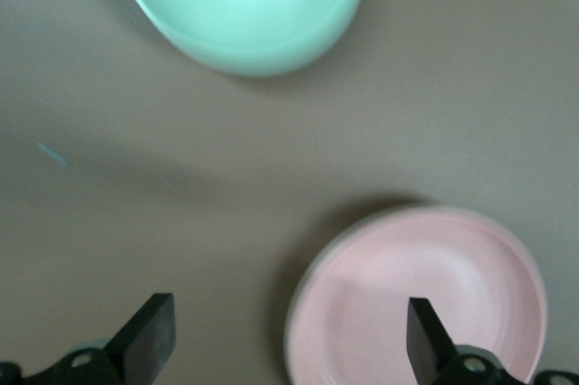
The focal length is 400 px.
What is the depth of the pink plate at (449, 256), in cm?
29.0
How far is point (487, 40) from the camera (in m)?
0.29
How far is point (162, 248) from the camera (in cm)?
27.3
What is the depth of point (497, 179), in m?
0.31
